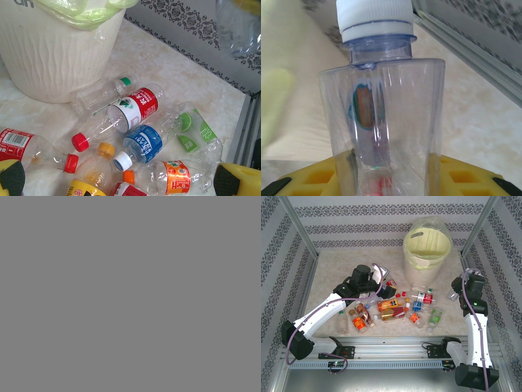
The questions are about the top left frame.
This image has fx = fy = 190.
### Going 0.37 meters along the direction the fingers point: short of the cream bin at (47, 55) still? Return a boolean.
false

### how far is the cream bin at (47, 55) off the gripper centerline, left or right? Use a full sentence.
To line the gripper up with the cream bin at (47, 55), it needs to move 0.108 meters left.

